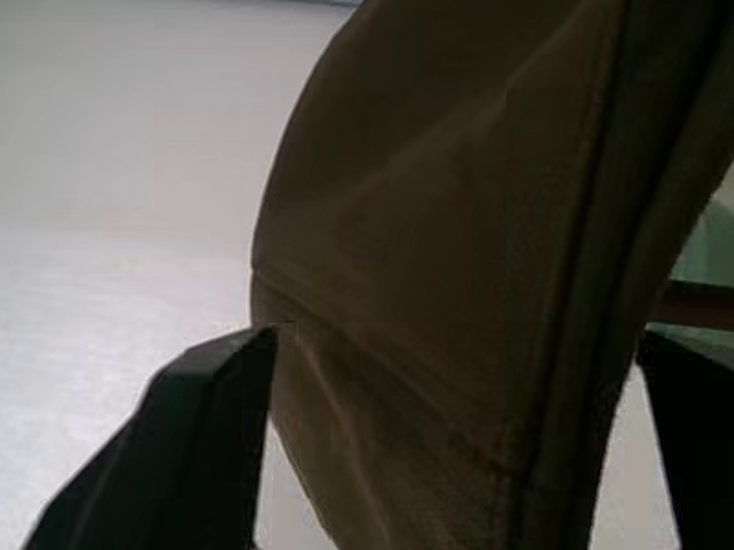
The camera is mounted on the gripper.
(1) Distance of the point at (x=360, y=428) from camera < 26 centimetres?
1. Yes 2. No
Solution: 1
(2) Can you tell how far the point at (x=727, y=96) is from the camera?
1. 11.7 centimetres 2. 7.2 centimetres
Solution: 2
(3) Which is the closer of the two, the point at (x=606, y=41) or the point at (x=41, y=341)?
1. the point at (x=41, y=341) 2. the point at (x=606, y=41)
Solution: 2
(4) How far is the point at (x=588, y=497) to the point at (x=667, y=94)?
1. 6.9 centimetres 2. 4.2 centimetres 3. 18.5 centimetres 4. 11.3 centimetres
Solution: 2
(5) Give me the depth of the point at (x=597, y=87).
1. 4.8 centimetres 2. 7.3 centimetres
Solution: 2
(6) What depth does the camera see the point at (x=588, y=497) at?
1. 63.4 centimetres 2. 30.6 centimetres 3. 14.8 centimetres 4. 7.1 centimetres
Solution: 4
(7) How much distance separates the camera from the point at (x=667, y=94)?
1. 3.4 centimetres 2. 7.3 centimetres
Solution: 2
